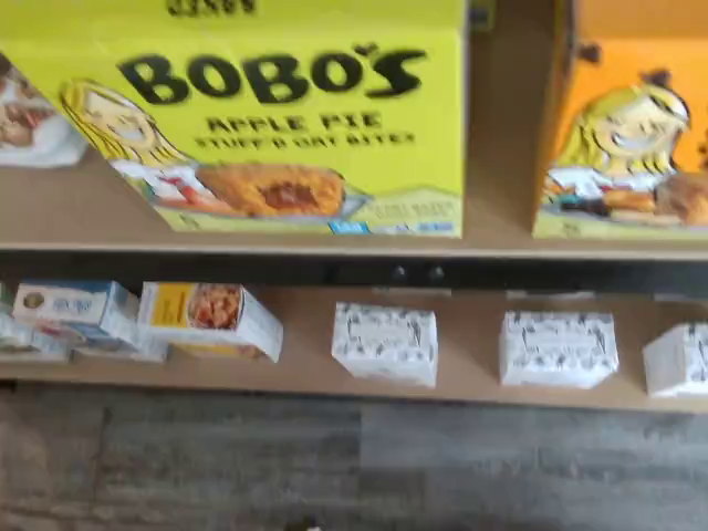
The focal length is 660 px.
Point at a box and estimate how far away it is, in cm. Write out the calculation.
Pixel: (249, 115)
Edge pixels: (69, 118), (464, 118)
Apparent span = 464 - 69 = 395 px
Actual span: about 15.4 cm
Depth = focal length * actual span / apparent span = 660 * 15.4 / 395 = 25.7 cm
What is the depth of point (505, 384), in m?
0.947
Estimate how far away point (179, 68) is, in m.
0.225
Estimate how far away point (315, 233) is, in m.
0.347
